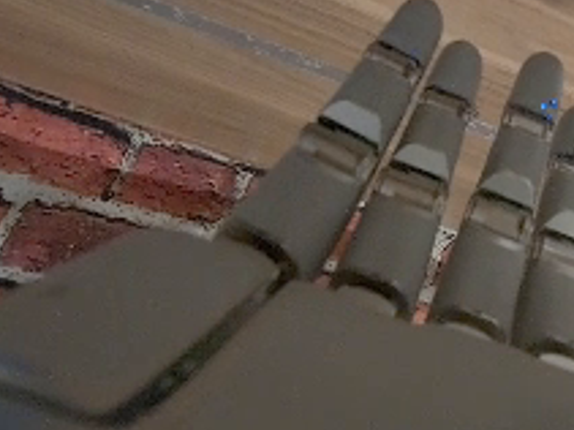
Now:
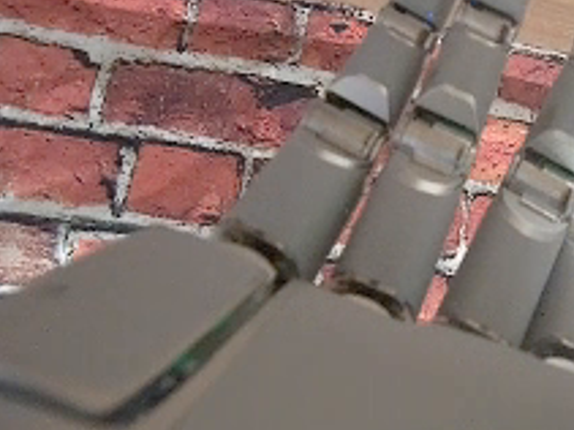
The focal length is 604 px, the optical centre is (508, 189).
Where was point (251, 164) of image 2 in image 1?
hidden
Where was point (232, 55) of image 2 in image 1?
[160, 211]
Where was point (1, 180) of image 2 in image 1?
out of view
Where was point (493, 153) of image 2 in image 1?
hidden
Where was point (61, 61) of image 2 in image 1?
out of view
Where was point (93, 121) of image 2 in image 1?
out of view
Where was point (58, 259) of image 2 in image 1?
out of view
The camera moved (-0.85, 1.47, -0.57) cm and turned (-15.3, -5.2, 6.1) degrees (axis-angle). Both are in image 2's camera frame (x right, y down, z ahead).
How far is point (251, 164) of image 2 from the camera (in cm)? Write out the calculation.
Match in image 1: hidden, so can't triangulate
Depth by eye ≈ 52.1 cm
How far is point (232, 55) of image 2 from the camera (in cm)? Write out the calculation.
Match in image 1: (160, 211)
Lens distortion: small, but non-square pixels can throw off triangulation
Depth by eye ≈ 53.5 cm
